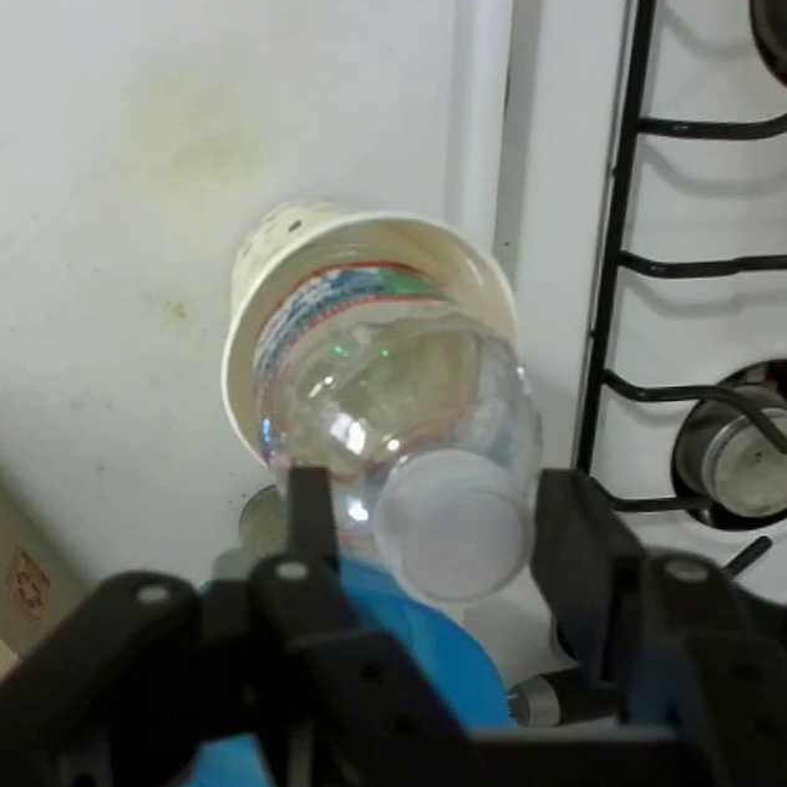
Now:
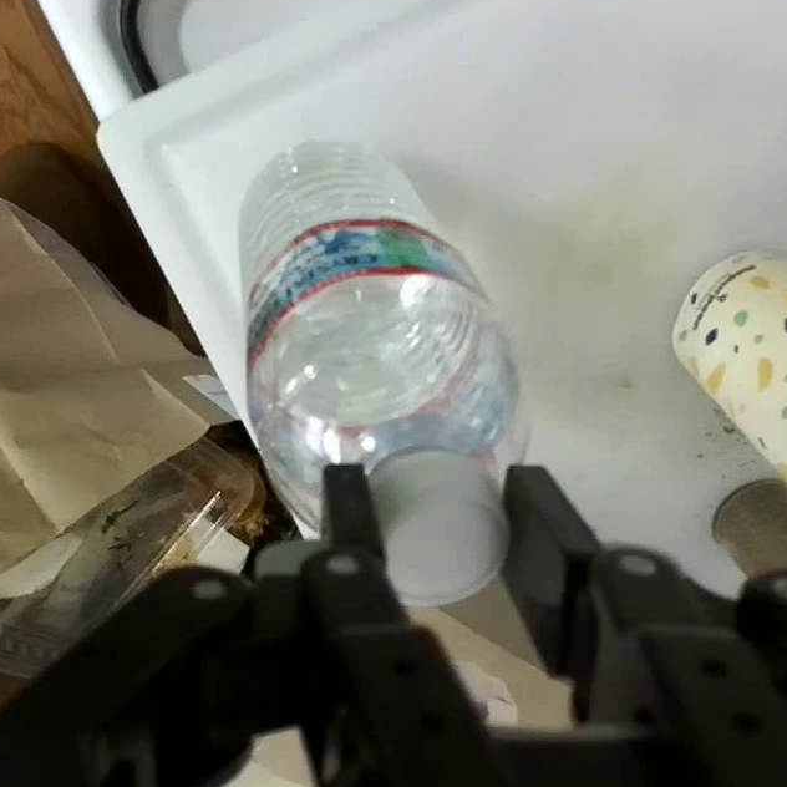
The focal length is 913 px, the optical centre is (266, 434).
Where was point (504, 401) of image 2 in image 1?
moved
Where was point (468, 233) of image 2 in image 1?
[36, 52]
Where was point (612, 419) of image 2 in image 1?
[156, 346]
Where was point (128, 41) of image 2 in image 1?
out of view
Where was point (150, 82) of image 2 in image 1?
out of view
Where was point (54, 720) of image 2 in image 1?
on the gripper
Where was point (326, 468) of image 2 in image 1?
moved
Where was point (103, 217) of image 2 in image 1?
out of view
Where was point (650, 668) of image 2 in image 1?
on the gripper
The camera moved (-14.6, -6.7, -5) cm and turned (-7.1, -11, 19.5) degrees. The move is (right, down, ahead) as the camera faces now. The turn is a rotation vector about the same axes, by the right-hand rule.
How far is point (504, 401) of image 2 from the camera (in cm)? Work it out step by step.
Match in image 1: it moved, so can't triangulate
Depth by eye ≈ 19.6 cm
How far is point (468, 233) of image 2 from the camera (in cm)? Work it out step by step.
Match in image 1: (36, 52)
Lens distortion: small
Corrected for the turn = (36, 52) rotated by (7.1, 11, -19.5) degrees = (72, 6)
Disparity in x = 72 - 468 = -396 px
Pixels from centre = 72 - 266 = -194 px
Depth = (focal length · move right - pixels from centre · move ahead) / disparity = (913 · (-14.6) - (-194) · (-5)) / (-396) = (-13329.8 - 970) / (-396) = -14299.8 / (-396) = 36.1 cm
